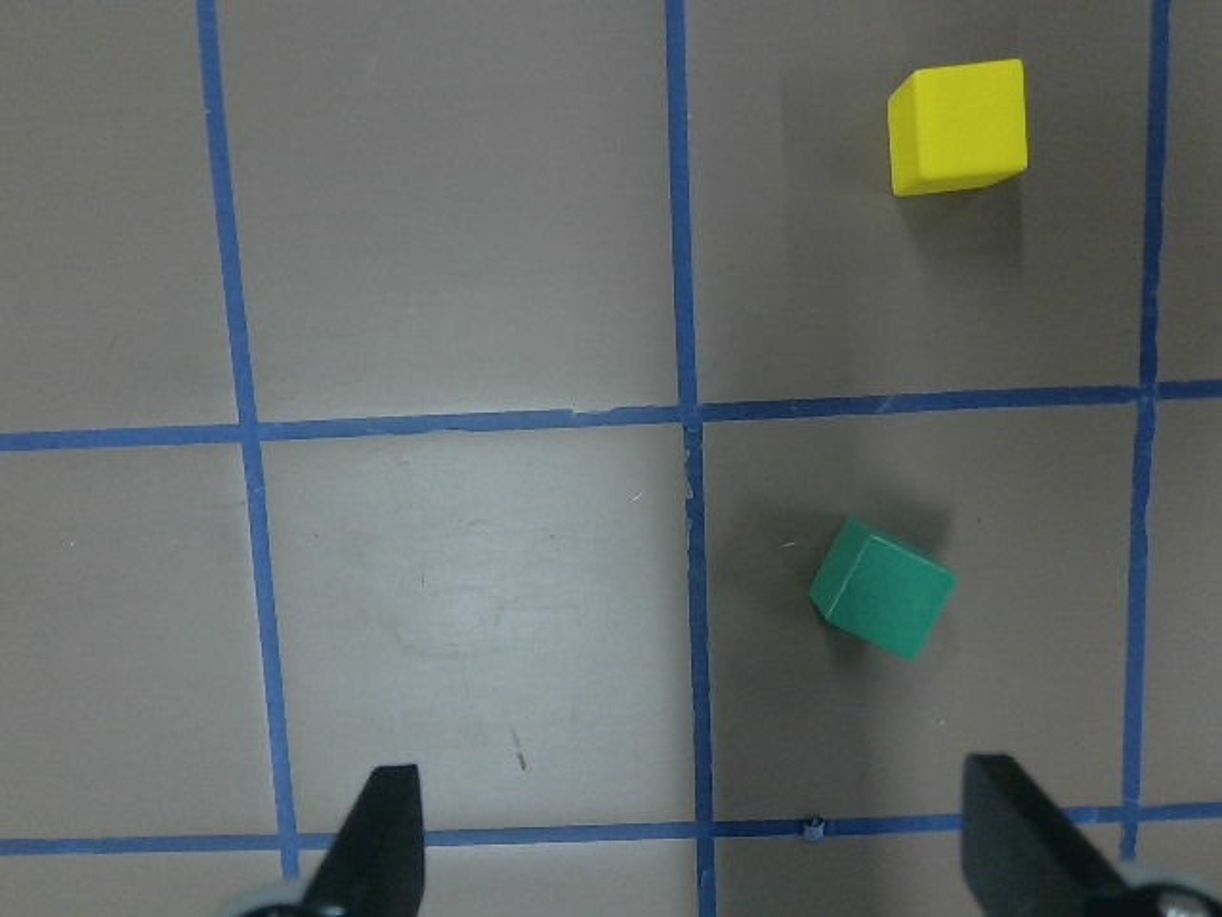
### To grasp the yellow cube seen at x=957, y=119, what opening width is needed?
6.2 cm

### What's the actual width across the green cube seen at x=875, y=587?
6.1 cm

